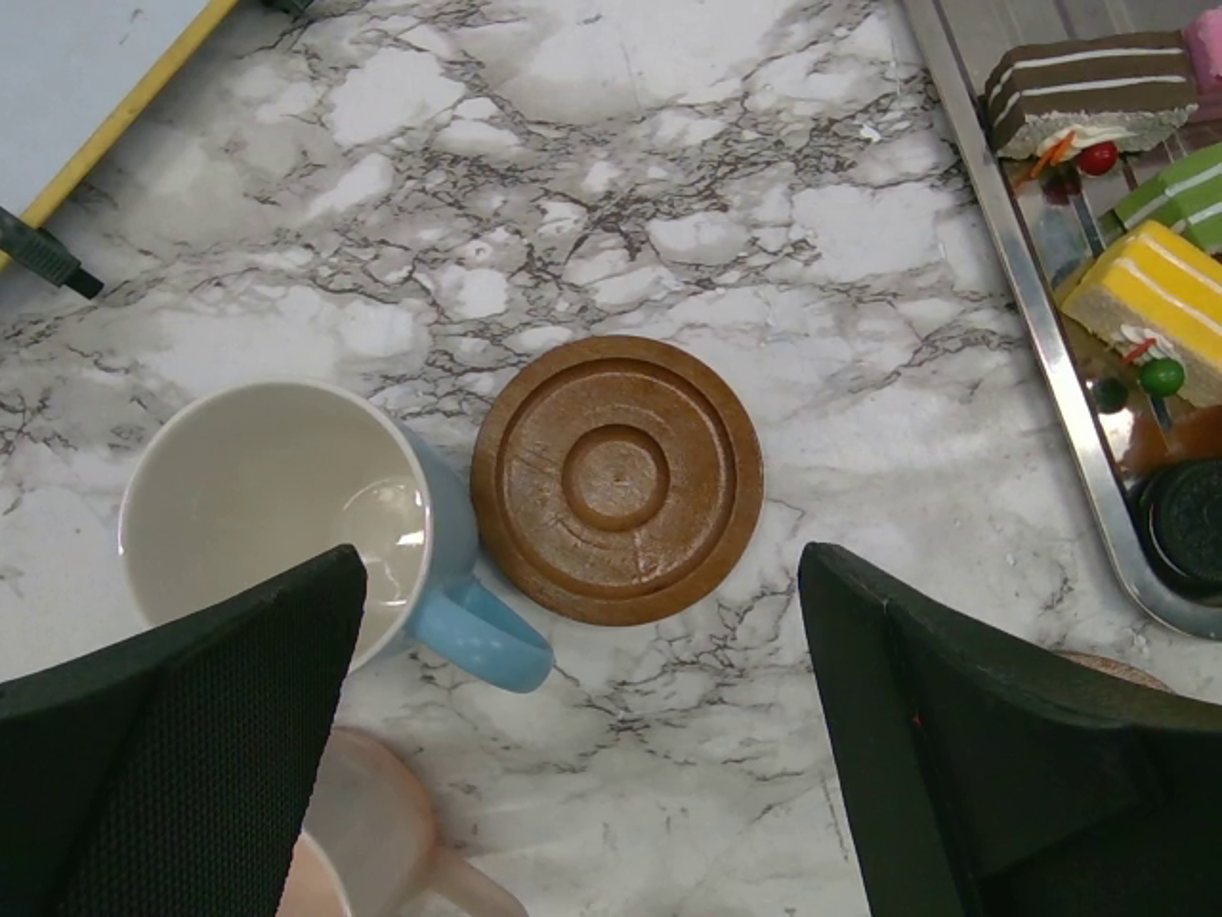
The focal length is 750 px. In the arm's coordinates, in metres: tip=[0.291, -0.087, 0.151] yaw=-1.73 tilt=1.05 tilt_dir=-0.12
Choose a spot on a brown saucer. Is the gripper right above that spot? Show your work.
Brown saucer: at (617, 472)
Spot straight below the gripper: (616, 578)
Gap right in the image ≈ 0.001 m
Gap up in the image ≈ 0.040 m
Image right, in the arm's axes = (cos(yaw), sin(yaw)) = (cos(-1.73), sin(-1.73)) = (-0.159, -0.987)
Image up, in the arm's axes = (-sin(yaw), cos(yaw)) = (0.987, -0.159)
Move = gap right · image right + gap up · image up = 0.001 · (-0.159, -0.987) + 0.040 · (0.987, -0.159) = (0.039, -0.007) m
Goal = tip + move = (0.291, -0.087) + (0.039, -0.007) = (0.330, -0.094) m
Distance to move = √(0.039² + (-0.007)²) = 0.040 m
Lined up (within 0.02 m)? 0.040 ≥ 0.02, so no
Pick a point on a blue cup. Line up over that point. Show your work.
Blue cup: at (273, 472)
Spot straight below the gripper: (616, 578)
Gap right in the image ≈ -0.107 m
Gap up in the image ≈ 0.033 m
Image right, in the arm's axes = (cos(yaw), sin(yaw)) = (cos(-1.73), sin(-1.73)) = (-0.159, -0.987)
Image up, in the arm's axes = (-sin(yaw), cos(yaw)) = (0.987, -0.159)
Move = gap right · image right + gap up · image up = -0.107 · (-0.159, -0.987) + 0.033 · (0.987, -0.159) = (0.050, 0.100) m
Goal = tip + move = (0.291, -0.087) + (0.050, 0.100) = (0.341, 0.013) m
Distance to move = √(0.050² + 0.100²) = 0.112 m
Lined up to begin with (within 0.02 m)? 0.112 ≥ 0.02, so no
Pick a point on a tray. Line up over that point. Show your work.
Tray: at (1045, 239)
Spot straight below the gripper: (616, 578)
Gap right in the image ≈ 0.170 m
Gap up in the image ≈ 0.132 m
Image right, in the arm's axes = (cos(yaw), sin(yaw)) = (cos(-1.73), sin(-1.73)) = (-0.159, -0.987)
Image up, in the arm's axes = (-sin(yaw), cos(yaw)) = (0.987, -0.159)
Move = gap right · image right + gap up · image up = 0.170 · (-0.159, -0.987) + 0.132 · (0.987, -0.159) = (0.103, -0.189) m
Goal = tip + move = (0.291, -0.087) + (0.103, -0.189) = (0.394, -0.276) m
Distance to move = √(0.103² + (-0.189)²) = 0.215 m
Lined up to begin with (within 0.02 m)? 0.215 ≥ 0.02, so no
